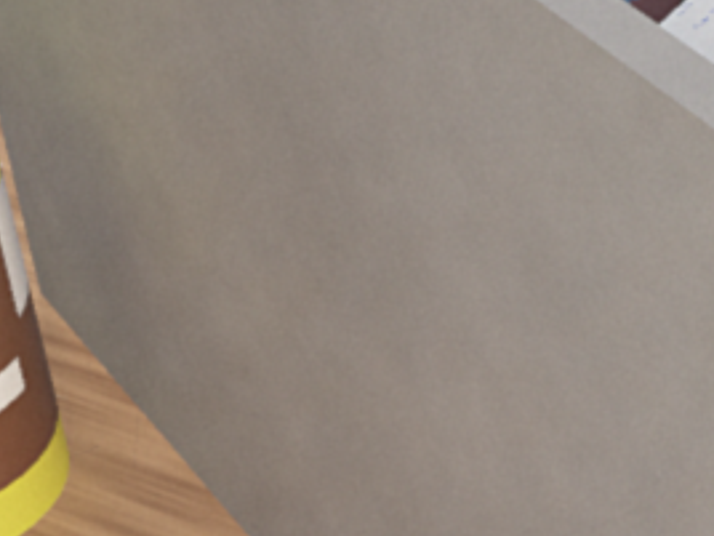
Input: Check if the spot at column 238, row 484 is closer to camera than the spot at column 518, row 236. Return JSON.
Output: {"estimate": false}
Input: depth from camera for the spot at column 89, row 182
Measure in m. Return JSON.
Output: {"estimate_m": 0.661}
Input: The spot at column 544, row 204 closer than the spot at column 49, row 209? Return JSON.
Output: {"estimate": true}
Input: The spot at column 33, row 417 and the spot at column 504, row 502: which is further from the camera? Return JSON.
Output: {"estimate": "spot at column 33, row 417"}
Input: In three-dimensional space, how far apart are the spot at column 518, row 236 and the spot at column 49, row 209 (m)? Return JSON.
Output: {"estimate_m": 0.288}
